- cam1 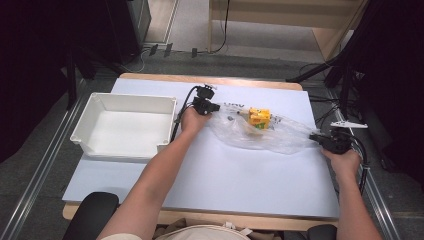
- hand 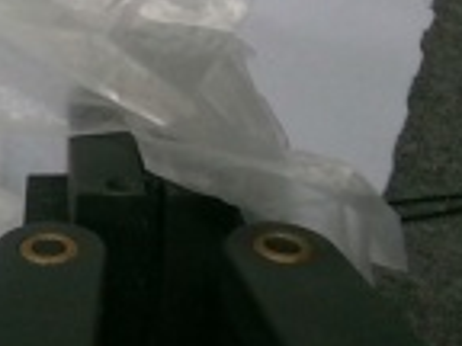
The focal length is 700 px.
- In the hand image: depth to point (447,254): 89.0 centimetres
